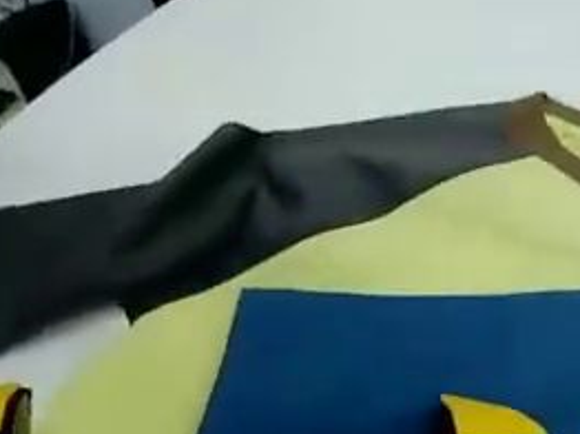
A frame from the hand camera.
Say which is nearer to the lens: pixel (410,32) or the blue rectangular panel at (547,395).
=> the blue rectangular panel at (547,395)
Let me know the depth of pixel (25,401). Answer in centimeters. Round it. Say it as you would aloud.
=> ten centimetres
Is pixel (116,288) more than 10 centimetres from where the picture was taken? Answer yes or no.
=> yes
